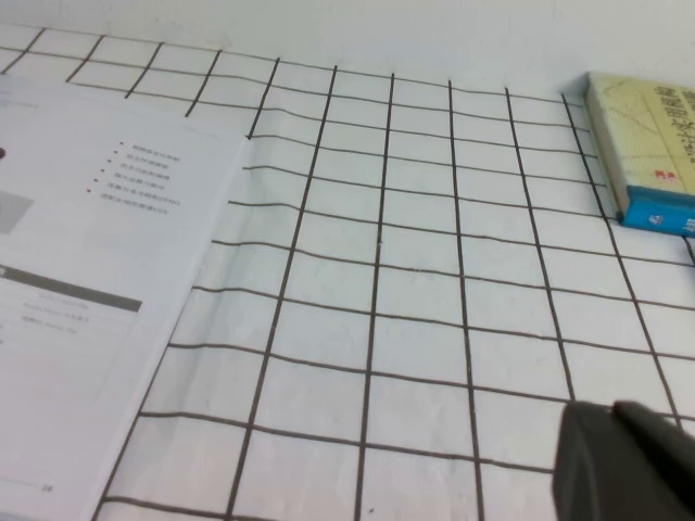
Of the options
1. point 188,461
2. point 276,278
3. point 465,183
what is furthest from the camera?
point 465,183

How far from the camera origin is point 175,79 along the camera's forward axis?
494 millimetres

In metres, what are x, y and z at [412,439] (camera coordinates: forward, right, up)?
(0.285, 0.029, -0.071)

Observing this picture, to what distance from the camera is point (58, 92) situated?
0.414 metres

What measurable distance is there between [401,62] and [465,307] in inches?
10.65

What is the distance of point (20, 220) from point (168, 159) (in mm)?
96

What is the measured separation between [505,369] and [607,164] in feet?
0.713

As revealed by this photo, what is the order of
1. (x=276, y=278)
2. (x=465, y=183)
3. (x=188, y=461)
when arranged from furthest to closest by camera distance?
1. (x=465, y=183)
2. (x=276, y=278)
3. (x=188, y=461)

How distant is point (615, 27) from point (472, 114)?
0.129m

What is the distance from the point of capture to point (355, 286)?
35.1 centimetres

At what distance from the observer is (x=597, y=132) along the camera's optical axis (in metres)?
0.498

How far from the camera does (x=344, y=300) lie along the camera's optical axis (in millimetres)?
343

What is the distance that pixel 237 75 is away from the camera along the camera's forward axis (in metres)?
0.509

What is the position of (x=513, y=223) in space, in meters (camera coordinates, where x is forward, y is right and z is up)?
(0.412, 0.104, 0.032)

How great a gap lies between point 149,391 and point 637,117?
403 millimetres

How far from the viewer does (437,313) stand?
0.344 m

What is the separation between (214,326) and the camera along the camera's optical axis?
1.044 ft

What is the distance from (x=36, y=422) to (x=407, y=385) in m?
0.156

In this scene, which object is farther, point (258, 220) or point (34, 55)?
point (34, 55)

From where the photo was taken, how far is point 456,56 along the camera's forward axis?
53.6 cm

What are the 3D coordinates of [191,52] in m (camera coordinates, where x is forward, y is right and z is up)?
(0.527, -0.122, 0.177)

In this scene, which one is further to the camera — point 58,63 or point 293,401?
point 58,63

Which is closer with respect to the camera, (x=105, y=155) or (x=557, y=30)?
(x=105, y=155)
